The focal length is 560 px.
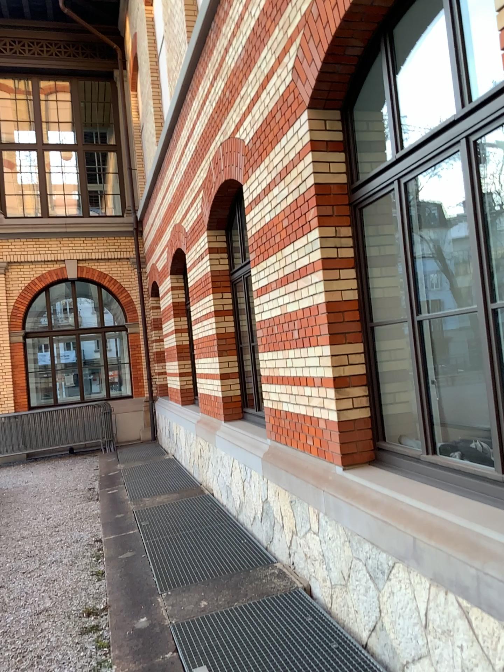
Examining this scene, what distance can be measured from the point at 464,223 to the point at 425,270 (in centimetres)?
46

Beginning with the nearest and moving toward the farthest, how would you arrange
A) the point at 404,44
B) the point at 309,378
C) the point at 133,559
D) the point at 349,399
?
1. the point at 404,44
2. the point at 349,399
3. the point at 309,378
4. the point at 133,559

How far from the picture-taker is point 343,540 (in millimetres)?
3342

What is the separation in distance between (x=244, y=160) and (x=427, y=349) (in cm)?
258

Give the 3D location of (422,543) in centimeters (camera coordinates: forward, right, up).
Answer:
(254, 78, -98)

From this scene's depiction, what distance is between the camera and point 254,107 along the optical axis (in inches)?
178

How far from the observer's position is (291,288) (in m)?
4.16

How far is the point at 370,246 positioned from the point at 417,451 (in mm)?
1414

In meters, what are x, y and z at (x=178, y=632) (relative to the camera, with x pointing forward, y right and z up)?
(3.49, -0.45, -1.91)

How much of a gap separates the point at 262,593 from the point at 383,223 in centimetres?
270

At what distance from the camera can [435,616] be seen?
2.44 m

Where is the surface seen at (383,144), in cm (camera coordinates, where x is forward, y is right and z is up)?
(358, 85, 119)

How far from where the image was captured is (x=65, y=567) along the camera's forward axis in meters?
4.84

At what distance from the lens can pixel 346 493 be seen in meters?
3.35

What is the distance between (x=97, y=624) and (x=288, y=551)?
1.47m

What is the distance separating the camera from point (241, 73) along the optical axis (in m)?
4.69

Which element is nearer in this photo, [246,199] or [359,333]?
[359,333]

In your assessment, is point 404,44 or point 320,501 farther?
point 320,501

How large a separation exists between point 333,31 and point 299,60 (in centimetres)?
49

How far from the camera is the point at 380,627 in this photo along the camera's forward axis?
297 cm

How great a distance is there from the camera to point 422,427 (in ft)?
10.2

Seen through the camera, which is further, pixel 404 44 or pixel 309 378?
pixel 309 378

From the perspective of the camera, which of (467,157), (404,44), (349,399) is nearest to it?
(467,157)
